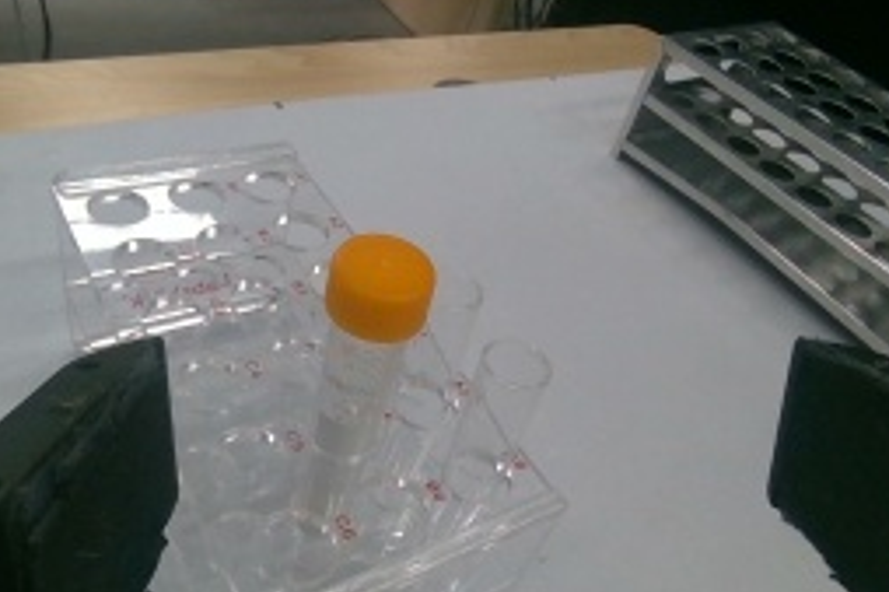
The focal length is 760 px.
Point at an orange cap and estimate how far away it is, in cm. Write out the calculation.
Location: (383, 271)
Edges: (370, 336), (390, 237)
Span in pixels = sqrt((390 - 370)**2 + (336 - 237)**2) = 101 px
Actual span ~ 2.1 cm
Distance = focal length * actual span / span in pixels = 760 * 2.1 / 101 = 15.8 cm
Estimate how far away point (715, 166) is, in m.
0.42
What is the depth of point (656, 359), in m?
0.33
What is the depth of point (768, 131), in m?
0.41
